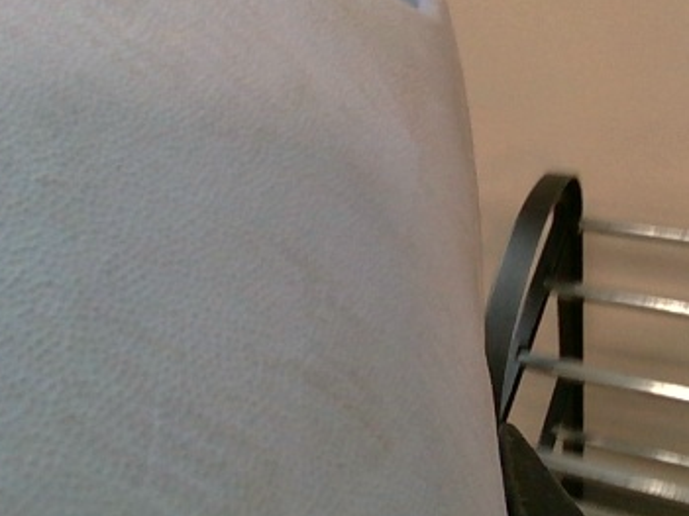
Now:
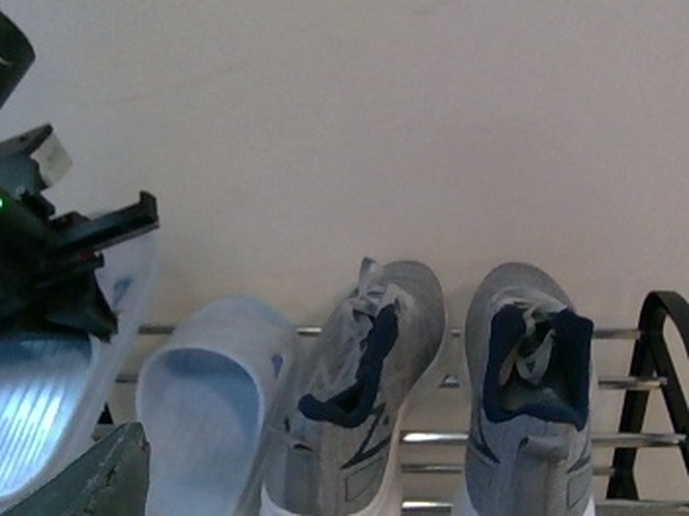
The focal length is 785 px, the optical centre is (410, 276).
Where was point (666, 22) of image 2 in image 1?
out of view
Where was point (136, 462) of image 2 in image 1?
on the gripper
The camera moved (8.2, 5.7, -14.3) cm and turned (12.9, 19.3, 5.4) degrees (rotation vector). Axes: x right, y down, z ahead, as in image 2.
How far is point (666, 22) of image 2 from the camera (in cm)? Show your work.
Match in image 1: out of view, so can't triangulate
Estimated depth: about 54.5 cm
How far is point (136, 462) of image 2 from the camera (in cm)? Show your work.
Match in image 1: it moves with the camera, so can't triangulate
Estimated depth: about 9.5 cm
